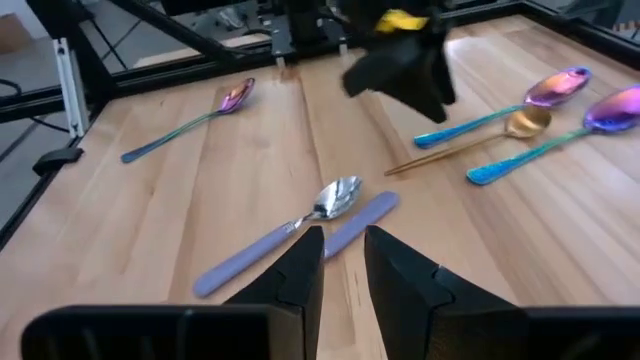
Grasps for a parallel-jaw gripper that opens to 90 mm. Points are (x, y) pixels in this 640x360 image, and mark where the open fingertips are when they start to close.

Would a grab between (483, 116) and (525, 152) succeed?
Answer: No

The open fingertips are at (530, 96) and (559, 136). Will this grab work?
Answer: No

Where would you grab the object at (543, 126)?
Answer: [[500, 114], [555, 140]]

